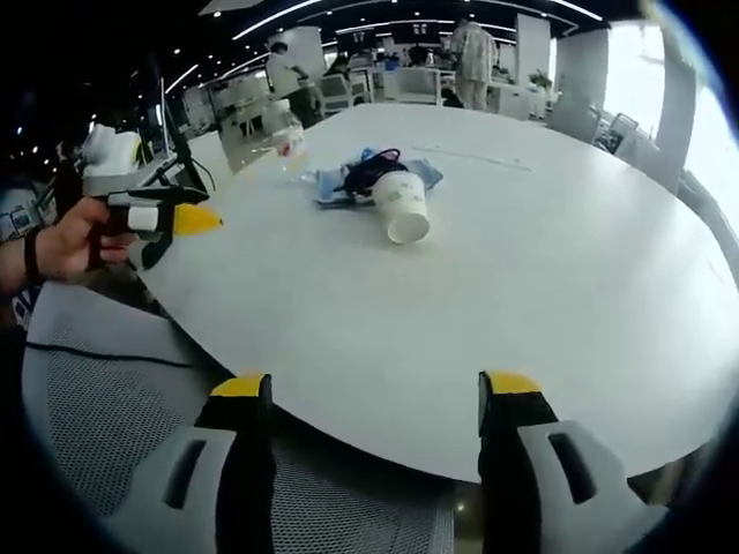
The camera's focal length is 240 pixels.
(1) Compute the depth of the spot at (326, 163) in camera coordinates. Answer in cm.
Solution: 51.0 cm
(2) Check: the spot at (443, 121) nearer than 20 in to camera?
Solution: no
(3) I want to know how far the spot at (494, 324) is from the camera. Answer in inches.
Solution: 8.6 in
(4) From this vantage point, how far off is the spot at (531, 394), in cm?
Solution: 7.6 cm
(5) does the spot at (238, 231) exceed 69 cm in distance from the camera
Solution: no
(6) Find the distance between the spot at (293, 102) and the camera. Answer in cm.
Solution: 280.3 cm
